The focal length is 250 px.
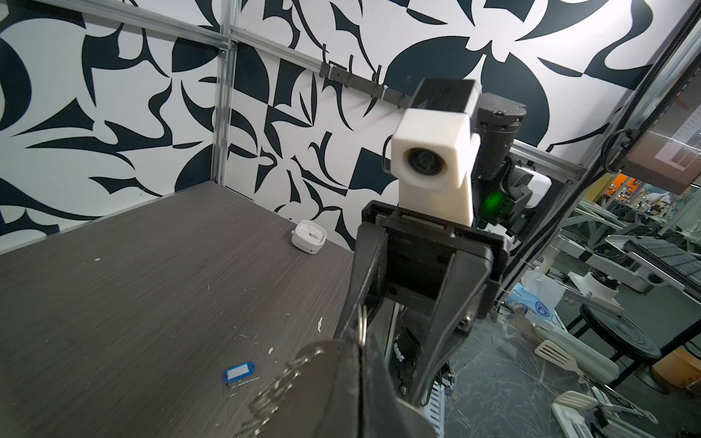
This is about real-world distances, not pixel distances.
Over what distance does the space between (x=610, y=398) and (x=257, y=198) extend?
114.8 cm

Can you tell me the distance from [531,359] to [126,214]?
1098mm

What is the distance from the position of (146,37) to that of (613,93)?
3.476 feet

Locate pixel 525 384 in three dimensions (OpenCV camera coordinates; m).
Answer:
(0.392, 0.387, 0.577)

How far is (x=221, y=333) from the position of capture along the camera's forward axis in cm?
45.0

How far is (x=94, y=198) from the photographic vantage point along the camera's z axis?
0.57 meters

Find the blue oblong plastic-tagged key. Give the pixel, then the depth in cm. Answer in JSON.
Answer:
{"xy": [239, 371], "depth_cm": 40.4}

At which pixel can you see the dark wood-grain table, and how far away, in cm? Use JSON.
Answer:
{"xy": [152, 284], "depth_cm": 48.2}

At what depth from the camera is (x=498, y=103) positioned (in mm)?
195

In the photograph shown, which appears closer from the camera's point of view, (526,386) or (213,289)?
(213,289)

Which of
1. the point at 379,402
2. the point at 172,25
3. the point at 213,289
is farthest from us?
the point at 172,25

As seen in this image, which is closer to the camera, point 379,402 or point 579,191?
point 379,402

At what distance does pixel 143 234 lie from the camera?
1.887 feet

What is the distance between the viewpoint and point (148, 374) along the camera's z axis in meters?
0.37

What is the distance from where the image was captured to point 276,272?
2.014 feet

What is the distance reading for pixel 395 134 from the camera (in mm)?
112

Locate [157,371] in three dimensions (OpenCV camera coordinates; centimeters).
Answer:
(-30.9, 23.2, 37.4)

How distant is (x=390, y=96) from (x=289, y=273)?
1.653 feet

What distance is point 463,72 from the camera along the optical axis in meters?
0.61
